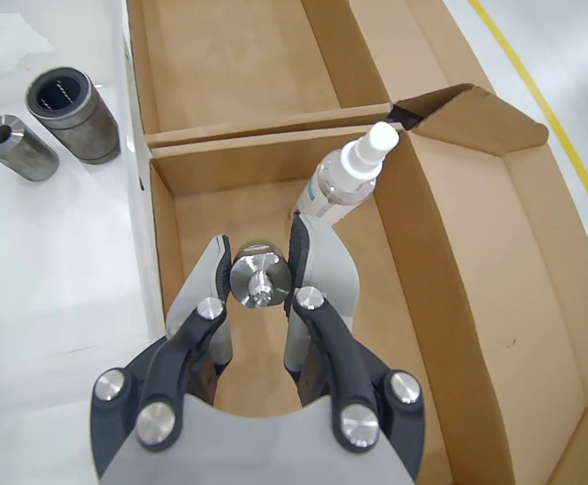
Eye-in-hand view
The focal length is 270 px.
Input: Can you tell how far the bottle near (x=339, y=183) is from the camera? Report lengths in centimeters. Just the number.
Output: 17.2
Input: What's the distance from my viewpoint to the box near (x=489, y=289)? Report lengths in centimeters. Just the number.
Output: 23.3
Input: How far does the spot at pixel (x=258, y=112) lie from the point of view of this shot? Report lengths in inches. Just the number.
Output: 11.4
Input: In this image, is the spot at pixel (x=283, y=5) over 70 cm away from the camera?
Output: no
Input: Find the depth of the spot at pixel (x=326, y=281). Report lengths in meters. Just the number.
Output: 0.100
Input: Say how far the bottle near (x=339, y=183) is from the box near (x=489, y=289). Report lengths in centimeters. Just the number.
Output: 16.7
